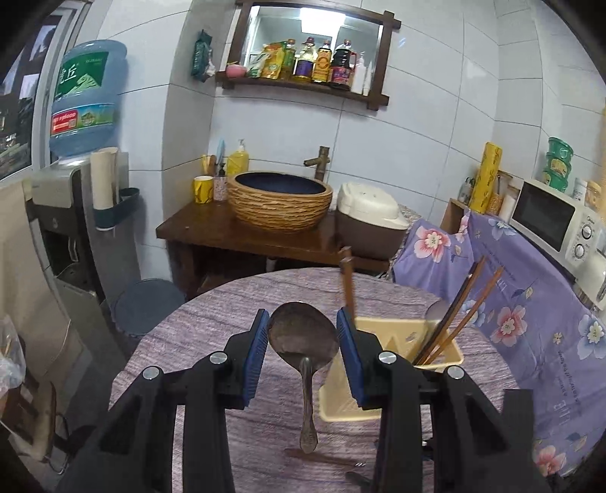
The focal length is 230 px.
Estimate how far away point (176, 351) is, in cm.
31.6
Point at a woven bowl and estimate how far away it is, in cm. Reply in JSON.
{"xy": [266, 199], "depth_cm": 66.1}
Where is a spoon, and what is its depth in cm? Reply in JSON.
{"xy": [302, 336], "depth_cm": 12.1}
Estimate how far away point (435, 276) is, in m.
0.694
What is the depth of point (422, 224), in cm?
76.5
